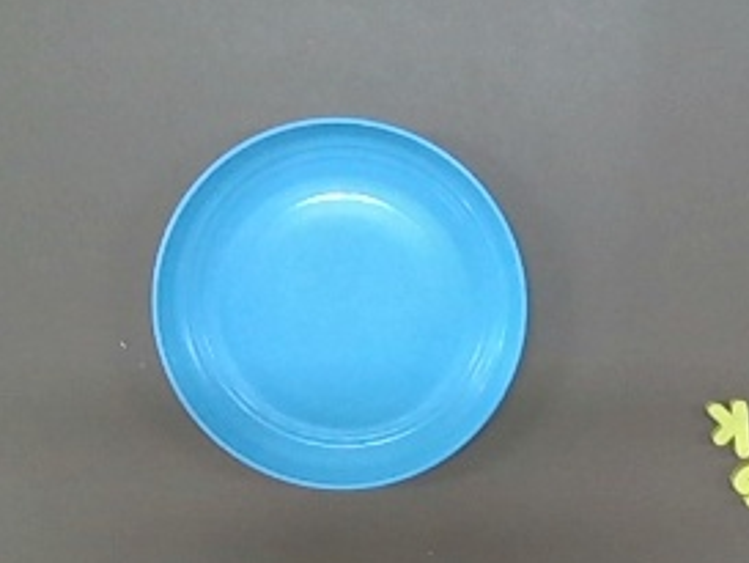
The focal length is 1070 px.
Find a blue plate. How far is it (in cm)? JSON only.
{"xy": [341, 281], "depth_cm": 58.1}
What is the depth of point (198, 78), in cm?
56.8
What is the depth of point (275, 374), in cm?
58.9
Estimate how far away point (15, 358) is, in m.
0.594
